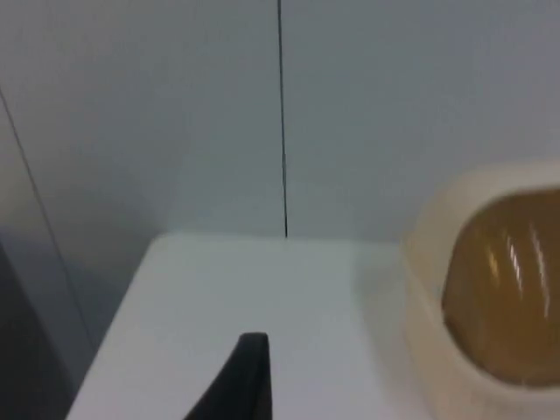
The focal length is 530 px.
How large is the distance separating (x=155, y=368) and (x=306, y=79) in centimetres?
40.4

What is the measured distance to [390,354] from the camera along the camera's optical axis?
0.651 m

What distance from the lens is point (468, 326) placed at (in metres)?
0.507

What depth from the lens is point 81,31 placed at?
68.7 cm

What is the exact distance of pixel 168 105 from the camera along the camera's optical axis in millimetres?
736

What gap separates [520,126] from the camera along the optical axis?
2.305ft

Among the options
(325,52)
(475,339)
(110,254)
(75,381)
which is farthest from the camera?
(75,381)

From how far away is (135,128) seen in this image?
76.3 centimetres

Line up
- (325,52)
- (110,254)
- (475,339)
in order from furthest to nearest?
(110,254) > (325,52) > (475,339)

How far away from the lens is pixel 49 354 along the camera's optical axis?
1.117m

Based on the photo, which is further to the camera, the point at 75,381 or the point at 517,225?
the point at 75,381

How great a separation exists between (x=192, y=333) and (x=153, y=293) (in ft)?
0.323

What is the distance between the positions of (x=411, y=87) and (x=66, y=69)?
0.455 metres

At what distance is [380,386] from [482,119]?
36.3cm

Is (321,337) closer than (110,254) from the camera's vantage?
Yes

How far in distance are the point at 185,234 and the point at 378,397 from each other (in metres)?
0.405

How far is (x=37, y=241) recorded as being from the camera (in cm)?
92.1

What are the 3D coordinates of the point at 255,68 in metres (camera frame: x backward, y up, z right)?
(-0.691, 0.194, -0.037)

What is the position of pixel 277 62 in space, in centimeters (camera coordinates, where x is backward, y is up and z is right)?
(-68.3, 20.0, -0.7)

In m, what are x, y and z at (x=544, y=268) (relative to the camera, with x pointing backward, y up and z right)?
(-0.495, -0.044, 0.239)

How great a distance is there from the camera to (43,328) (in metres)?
1.063

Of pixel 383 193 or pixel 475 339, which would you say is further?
pixel 383 193

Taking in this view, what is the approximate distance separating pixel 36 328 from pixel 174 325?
1.688 ft
